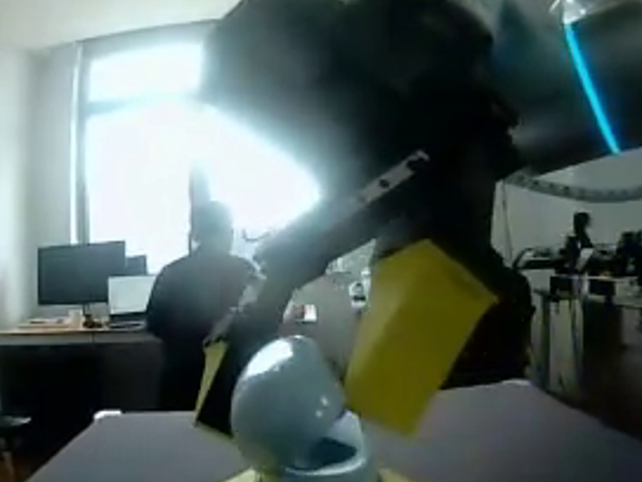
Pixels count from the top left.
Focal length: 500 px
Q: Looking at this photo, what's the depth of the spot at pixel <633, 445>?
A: 431 mm or so.
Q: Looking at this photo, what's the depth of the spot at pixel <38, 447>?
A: 2245 mm or so.
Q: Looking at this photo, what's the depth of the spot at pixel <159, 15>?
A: 2668 mm or so.
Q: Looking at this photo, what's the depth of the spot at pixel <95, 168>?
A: 2826 mm or so.
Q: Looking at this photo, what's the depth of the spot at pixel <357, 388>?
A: 101 mm or so.
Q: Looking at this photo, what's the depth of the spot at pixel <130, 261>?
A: 2341 mm or so.
